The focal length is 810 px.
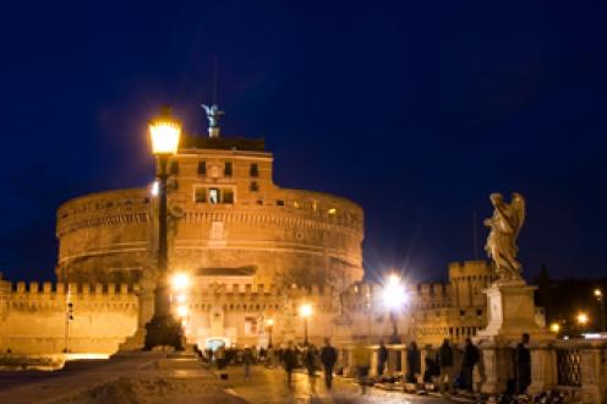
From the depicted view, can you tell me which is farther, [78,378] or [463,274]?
[463,274]

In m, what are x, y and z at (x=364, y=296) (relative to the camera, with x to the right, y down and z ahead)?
(4.86, 7.60, 65.23)

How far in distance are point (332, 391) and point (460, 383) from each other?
4.75 m

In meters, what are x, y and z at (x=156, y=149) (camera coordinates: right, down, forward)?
(-2.41, -0.85, 13.35)

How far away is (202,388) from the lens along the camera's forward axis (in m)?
6.55

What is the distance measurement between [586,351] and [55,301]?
54.6 metres

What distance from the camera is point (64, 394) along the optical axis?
304 cm

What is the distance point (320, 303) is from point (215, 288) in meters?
8.69

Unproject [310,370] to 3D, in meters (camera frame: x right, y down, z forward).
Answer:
(0.21, 5.23, 25.45)

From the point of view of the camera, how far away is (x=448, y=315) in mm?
63295

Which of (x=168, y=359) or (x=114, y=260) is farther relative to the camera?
(x=114, y=260)

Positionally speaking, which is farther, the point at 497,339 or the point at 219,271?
the point at 219,271

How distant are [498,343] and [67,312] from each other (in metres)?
50.1

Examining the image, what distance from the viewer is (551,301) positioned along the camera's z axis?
7883 centimetres

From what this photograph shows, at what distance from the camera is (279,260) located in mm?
77675

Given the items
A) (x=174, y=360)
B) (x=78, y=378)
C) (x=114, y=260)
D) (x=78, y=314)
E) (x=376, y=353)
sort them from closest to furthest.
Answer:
(x=78, y=378) < (x=174, y=360) < (x=376, y=353) < (x=78, y=314) < (x=114, y=260)

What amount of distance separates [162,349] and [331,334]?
4722 cm

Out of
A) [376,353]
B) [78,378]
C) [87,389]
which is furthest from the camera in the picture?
[376,353]

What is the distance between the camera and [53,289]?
6333cm

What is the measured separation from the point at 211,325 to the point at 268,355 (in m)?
17.2

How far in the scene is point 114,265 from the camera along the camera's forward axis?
76.2 meters

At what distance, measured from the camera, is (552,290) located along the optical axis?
79.5m

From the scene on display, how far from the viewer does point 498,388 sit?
55.3ft
